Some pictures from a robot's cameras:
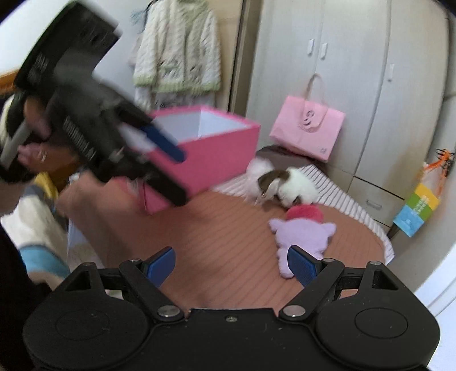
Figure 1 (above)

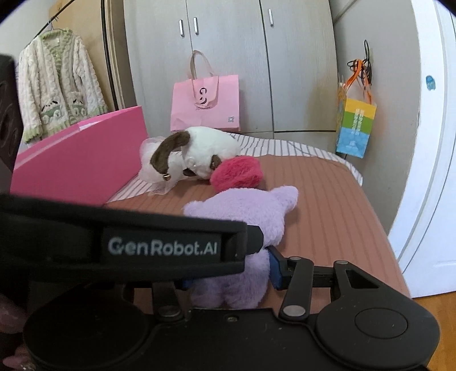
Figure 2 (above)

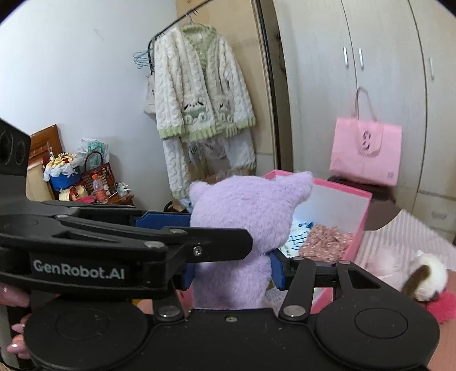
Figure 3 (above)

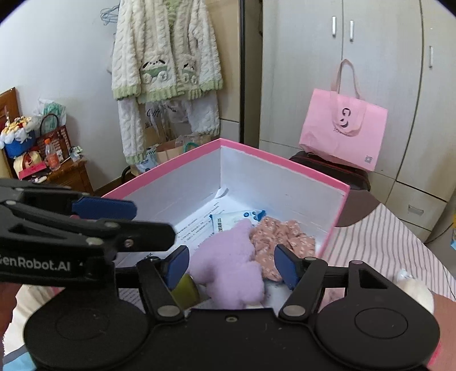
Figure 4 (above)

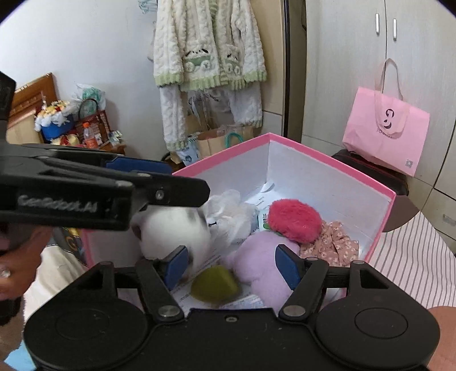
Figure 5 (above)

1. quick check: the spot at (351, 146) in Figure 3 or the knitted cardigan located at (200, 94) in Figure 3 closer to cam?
the spot at (351, 146) in Figure 3
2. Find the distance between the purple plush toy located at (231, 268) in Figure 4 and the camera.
20.1 centimeters
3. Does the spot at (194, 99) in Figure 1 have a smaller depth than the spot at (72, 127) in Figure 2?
no
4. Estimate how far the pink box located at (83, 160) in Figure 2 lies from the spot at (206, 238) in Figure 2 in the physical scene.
24.0 centimeters
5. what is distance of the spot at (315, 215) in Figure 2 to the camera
20.5 centimeters
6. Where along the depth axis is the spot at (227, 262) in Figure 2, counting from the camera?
7.3 centimeters
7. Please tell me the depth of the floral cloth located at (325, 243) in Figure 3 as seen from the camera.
30.4 centimeters
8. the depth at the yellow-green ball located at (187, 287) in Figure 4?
20.1 centimeters
